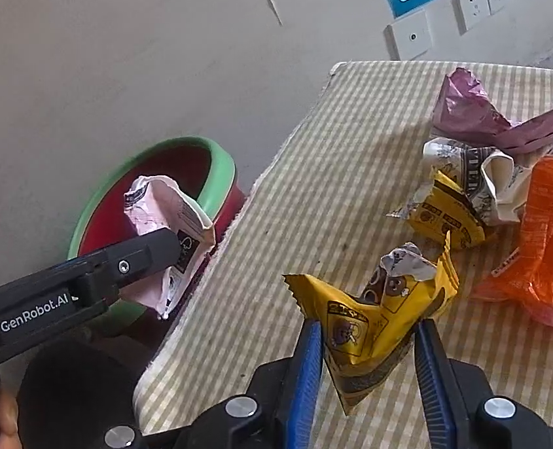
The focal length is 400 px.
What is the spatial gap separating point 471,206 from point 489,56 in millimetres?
727

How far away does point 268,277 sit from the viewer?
318 mm

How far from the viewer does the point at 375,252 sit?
11.19 inches

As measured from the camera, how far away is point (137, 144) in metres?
0.574

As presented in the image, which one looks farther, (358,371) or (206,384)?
(206,384)

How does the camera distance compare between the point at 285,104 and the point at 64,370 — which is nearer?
the point at 64,370

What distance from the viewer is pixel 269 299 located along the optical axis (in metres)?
0.304

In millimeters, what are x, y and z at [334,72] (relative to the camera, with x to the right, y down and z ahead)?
(65, -185, 462)

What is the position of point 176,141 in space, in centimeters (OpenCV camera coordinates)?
(-12.5, -10.0, 47.4)

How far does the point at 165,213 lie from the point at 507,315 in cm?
20.6

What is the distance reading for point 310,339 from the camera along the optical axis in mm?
106

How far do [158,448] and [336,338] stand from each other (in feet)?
0.192

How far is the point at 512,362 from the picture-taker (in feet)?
0.628

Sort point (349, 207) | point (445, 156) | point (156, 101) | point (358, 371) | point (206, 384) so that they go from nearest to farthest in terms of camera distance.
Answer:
1. point (358, 371)
2. point (445, 156)
3. point (206, 384)
4. point (349, 207)
5. point (156, 101)

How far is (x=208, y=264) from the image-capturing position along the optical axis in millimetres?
358

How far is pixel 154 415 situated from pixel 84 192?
406 millimetres

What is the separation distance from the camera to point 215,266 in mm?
354

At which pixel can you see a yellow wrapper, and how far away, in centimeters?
[371, 323], 10.8 centimeters
